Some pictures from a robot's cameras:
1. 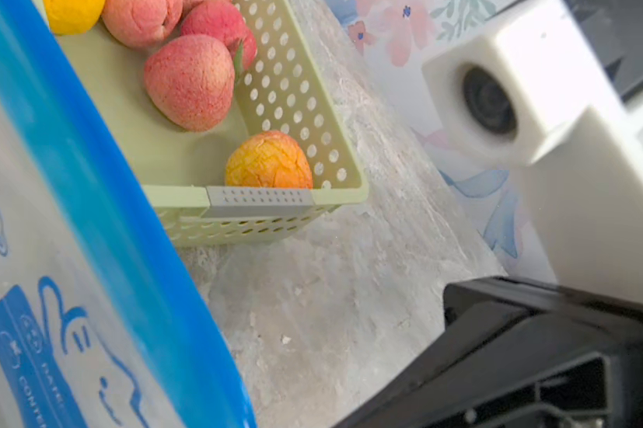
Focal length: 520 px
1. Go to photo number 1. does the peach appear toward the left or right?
Left.
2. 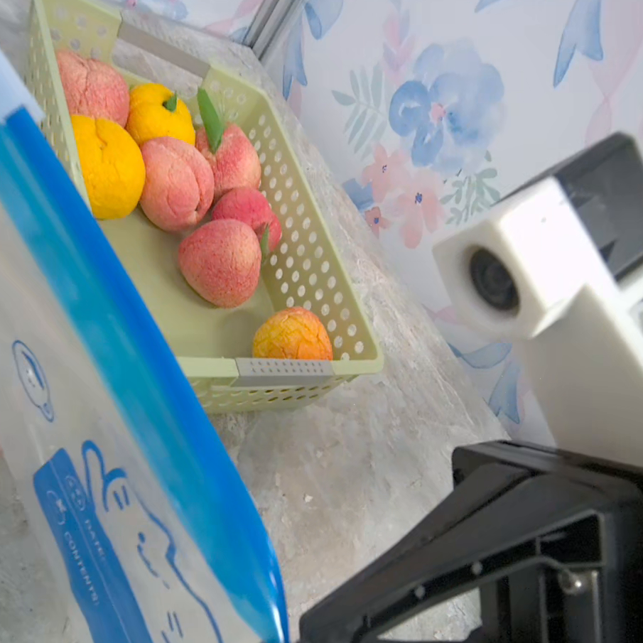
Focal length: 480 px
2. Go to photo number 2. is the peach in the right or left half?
Left.
